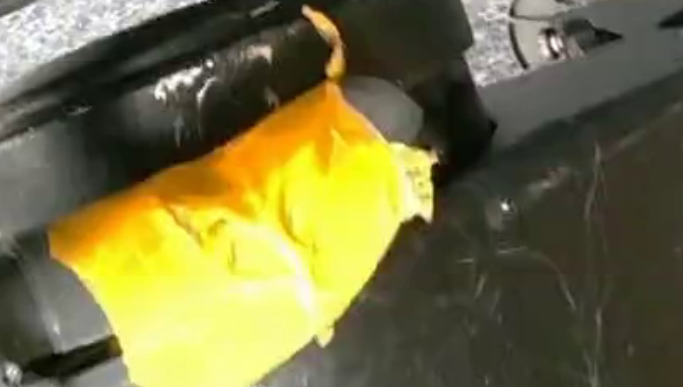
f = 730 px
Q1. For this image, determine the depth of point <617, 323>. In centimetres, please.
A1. 12.8 cm.

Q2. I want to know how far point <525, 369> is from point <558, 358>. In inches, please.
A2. 0.3 in.

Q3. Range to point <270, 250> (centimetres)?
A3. 8.3 cm.

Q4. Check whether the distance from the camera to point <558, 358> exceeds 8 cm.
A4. Yes.

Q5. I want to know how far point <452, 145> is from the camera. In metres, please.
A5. 0.124 m.

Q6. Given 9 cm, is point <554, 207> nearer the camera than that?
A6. No.

